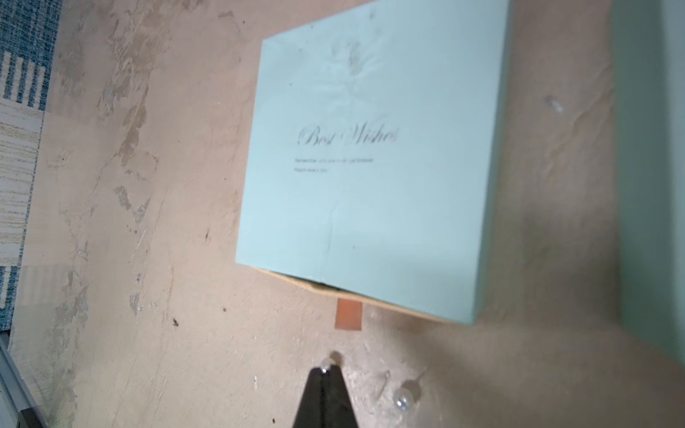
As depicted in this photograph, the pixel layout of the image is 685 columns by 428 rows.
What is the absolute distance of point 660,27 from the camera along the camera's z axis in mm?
68

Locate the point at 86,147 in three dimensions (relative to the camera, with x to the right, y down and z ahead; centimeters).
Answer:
(-30.4, -7.3, 32.0)

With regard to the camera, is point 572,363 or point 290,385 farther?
point 290,385

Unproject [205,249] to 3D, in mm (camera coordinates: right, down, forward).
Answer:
(-94, 23, 188)

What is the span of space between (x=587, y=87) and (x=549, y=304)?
67 millimetres

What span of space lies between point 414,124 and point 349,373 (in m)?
0.102

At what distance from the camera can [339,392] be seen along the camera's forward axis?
80 mm

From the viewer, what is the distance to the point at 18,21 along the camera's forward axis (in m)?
0.439

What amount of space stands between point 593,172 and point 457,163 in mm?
46

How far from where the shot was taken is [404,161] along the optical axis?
0.097 metres

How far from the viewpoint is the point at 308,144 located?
11.7cm

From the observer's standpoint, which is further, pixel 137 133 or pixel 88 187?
pixel 88 187

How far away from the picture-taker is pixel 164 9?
25.4 centimetres

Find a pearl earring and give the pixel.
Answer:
[327,363]

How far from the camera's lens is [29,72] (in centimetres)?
45.4

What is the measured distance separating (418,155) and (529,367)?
0.075 metres

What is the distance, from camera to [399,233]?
95 mm

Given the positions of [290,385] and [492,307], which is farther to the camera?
[290,385]
